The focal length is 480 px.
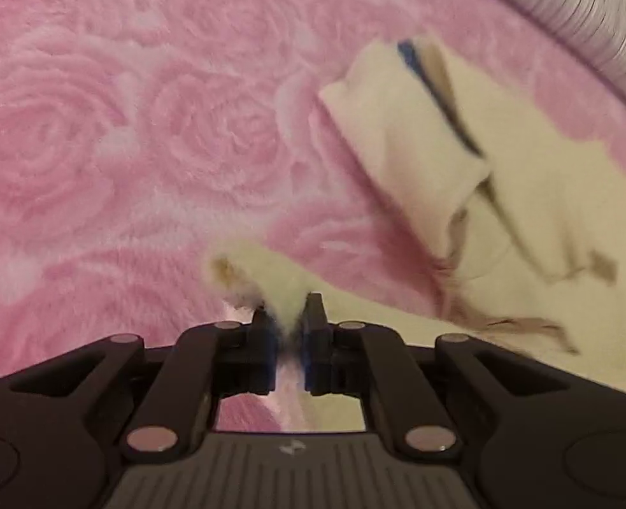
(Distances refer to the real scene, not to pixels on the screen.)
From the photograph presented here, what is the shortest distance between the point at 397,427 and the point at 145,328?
0.162m

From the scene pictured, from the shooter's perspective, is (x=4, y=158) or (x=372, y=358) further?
(x=4, y=158)

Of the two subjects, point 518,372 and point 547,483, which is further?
point 518,372

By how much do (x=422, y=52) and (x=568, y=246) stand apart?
0.204 meters

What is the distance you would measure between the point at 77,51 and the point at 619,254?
49.1 cm

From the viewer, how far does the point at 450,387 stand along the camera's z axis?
0.292ft

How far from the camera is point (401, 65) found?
323 millimetres

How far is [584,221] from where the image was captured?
394 millimetres

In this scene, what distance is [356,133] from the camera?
0.310m

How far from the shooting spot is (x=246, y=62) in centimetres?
30.8

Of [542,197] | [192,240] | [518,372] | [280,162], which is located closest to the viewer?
[518,372]

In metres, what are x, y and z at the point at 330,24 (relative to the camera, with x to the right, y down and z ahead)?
(0.016, -0.193, 0.368)

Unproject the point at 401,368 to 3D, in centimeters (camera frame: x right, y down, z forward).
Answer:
(1.7, 2.2, 8.8)

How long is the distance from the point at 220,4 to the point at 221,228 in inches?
7.71

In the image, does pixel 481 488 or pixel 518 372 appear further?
pixel 518 372

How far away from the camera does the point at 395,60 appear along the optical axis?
1.066 ft

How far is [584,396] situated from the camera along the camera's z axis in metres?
0.070

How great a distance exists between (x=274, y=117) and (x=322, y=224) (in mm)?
80

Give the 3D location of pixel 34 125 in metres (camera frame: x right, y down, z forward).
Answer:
(-0.150, -0.065, 0.217)

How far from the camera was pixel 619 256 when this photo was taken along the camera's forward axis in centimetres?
39.7

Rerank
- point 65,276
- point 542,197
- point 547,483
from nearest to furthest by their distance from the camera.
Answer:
point 547,483 < point 65,276 < point 542,197

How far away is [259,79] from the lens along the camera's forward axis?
1.005ft
